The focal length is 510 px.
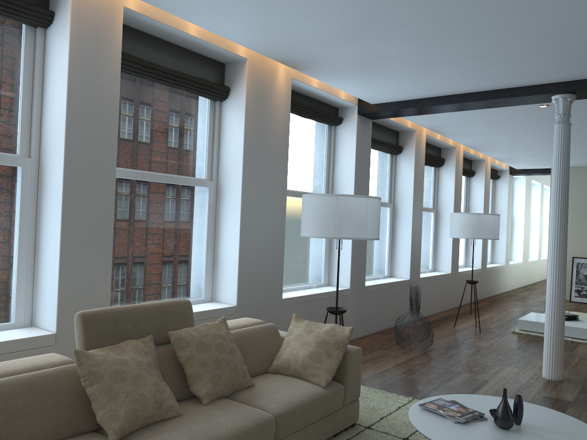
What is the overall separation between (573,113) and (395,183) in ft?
8.80

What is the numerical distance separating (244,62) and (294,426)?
129 inches

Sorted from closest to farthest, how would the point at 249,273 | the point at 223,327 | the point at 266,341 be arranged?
the point at 223,327 < the point at 266,341 < the point at 249,273

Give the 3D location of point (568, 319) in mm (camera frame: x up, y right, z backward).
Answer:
(-1502, 4127, -7632)

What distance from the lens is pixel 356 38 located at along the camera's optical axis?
4124 mm

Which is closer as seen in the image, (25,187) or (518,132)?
(25,187)

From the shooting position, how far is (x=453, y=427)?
8.99 feet

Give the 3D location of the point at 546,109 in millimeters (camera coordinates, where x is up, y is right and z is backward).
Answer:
(1353, 3104, -6234)

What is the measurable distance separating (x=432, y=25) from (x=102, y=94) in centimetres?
246

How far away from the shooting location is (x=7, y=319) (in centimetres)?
345

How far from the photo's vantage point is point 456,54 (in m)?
4.40

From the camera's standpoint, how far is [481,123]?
719 centimetres

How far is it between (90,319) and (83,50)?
1.87 m

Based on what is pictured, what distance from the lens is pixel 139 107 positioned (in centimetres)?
427

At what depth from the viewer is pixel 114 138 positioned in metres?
3.68

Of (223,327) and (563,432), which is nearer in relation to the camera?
(563,432)

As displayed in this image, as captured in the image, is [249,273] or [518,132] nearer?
[249,273]

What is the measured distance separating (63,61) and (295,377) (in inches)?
105

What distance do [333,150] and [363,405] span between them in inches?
138

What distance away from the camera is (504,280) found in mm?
12413

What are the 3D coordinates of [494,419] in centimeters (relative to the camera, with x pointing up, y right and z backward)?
(-109, 110, -277)

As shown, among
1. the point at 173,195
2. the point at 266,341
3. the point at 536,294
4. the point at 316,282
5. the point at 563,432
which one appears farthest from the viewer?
the point at 536,294

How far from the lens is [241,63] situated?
4.83 metres
